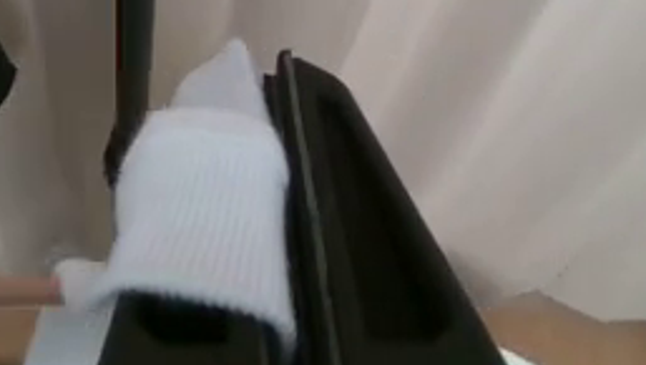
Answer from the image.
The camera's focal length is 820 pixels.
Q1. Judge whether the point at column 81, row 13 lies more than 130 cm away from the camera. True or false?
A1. False.

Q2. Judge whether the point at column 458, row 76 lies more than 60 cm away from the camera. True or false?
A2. True.

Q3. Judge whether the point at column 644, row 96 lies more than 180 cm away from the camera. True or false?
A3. False.

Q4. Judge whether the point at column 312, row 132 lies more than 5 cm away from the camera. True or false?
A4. True.

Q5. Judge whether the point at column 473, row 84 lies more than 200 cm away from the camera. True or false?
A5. False.

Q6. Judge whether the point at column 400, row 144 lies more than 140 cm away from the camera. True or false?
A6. False.

